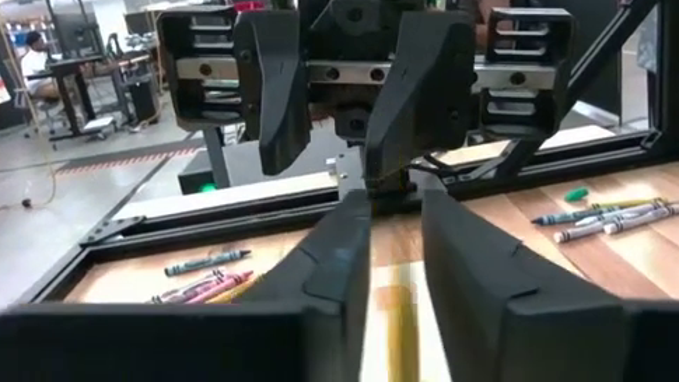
How far must you still advance to be level with the blue crayon at (x=228, y=256)?
A. 8.8 in
B. 18.6 in
C. 6.1 in
D. 12.8 in
D
Find the gripper-frame vertical offset from the pointing axis to the blue crayon at (x=228, y=256).
A. 9.5 in down
B. 9.5 in up
A
For the next grasp on the blue crayon at (x=228, y=256), shift left or shift right?
A. left
B. right
A
